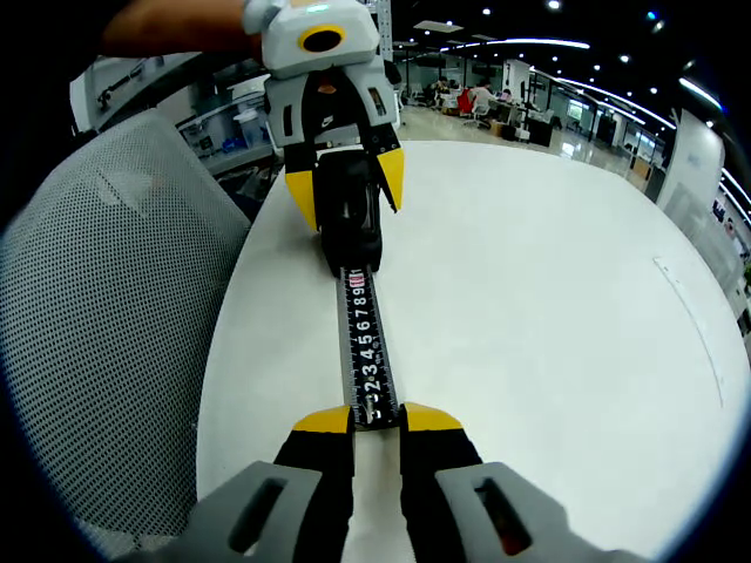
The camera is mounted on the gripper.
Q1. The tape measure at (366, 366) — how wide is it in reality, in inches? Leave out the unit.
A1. 1.0

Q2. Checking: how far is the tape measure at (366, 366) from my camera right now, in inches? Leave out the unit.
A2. 5.4

